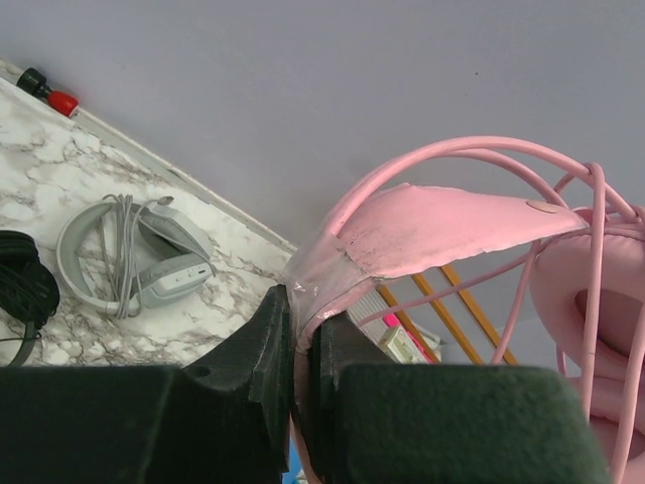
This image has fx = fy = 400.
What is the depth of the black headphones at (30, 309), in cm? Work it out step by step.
Actual span ≈ 14.1 cm
Opposite edges: (30, 237), (30, 354)
Span in the image = 354 - 237 = 117 px
Depth = focal length * actual span / span in the image = 400 * 14.1 / 117 = 48.2 cm
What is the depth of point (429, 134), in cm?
58.6
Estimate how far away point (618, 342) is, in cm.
19.2
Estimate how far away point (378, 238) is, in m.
0.122
